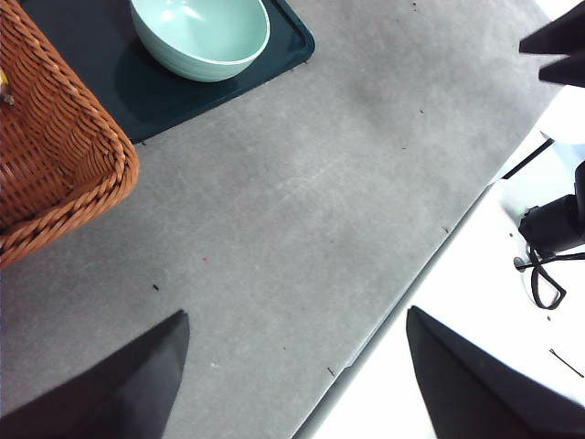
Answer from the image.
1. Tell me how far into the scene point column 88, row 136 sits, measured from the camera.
Close to 28.1 centimeters.
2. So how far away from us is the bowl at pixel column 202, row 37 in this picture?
Close to 41.4 centimeters.
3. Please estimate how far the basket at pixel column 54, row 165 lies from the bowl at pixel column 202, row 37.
About 19.8 centimeters, straight-line.
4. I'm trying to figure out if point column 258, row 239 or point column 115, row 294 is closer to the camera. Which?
Point column 115, row 294 is closer.
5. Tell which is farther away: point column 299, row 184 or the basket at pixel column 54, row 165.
Point column 299, row 184 is deeper.
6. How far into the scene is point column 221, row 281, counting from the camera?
Somewhere near 33.6 centimeters.
